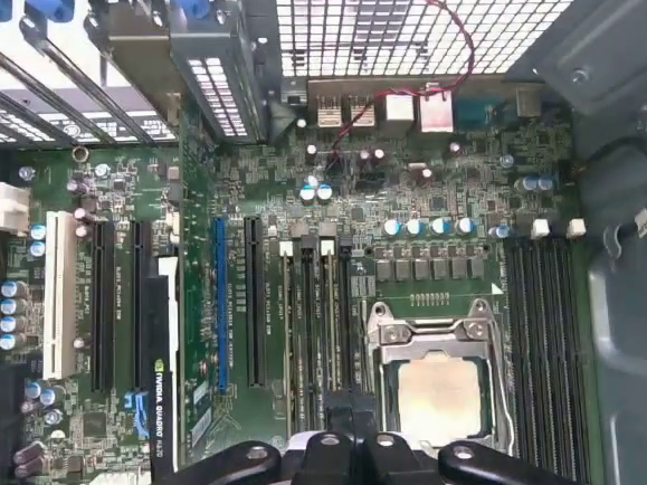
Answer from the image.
From this vantage point, how far off is pixel (398,171), in cm?
Answer: 25.2 centimetres
camera to pixel (567,391) distance pls
Measure in cm.
Answer: 24.3 centimetres
What's the camera's distance to pixel (255,200), in cm?
Answer: 24.7 centimetres
Estimate the camera's range to pixel (68,410). Measure in cm.
Answer: 23.2 centimetres
Camera distance of pixel (371,245), in cm?
Answer: 24.7 centimetres
What's the camera's distance to pixel (324,254), in cm?
Answer: 24.1 centimetres
How far is pixel (284,335) from me, looking through this camera, in cm?
Answer: 23.8 centimetres
